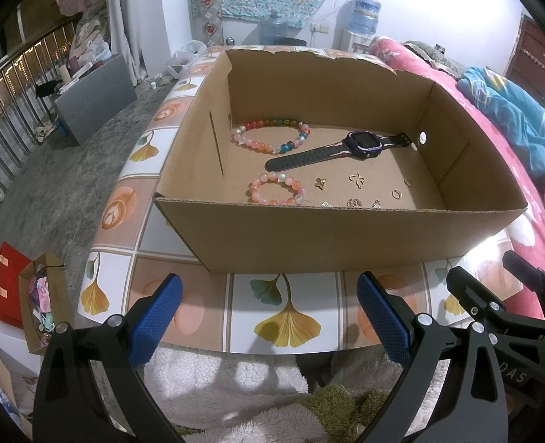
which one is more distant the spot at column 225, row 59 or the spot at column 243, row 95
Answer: the spot at column 243, row 95
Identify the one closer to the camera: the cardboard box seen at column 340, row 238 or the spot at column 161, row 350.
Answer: the cardboard box seen at column 340, row 238
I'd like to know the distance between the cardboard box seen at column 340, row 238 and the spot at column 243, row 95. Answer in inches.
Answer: around 8.9 in
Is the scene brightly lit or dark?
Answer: Brightly lit
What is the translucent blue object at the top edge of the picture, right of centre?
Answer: A large water bottle
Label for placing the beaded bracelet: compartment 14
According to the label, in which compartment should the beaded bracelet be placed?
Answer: The beaded bracelet should be placed in compartment 14.
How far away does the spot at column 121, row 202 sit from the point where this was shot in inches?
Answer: around 8.4 in
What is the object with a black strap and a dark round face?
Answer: A wristwatch
